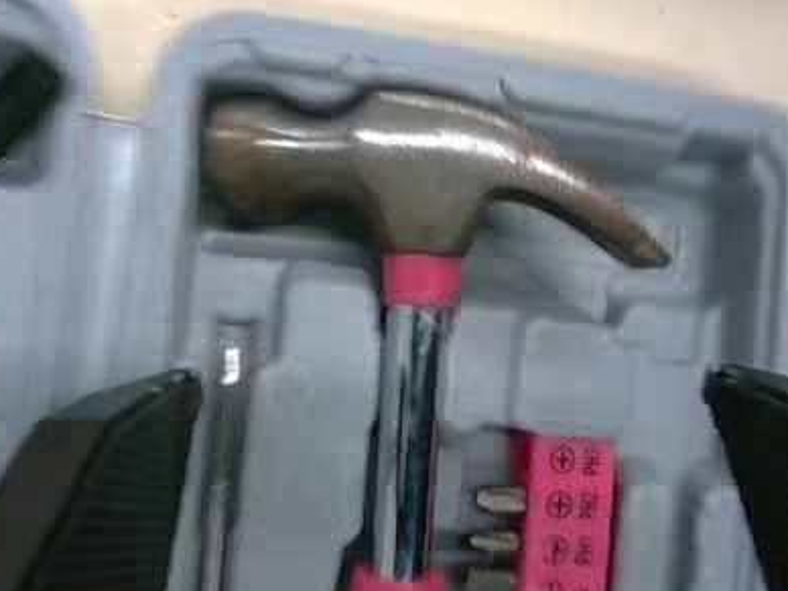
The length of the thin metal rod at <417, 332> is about forty-five millimetres.
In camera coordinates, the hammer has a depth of one hundred twenty-seven millimetres.
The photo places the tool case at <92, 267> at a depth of one hundred twenty-five millimetres.
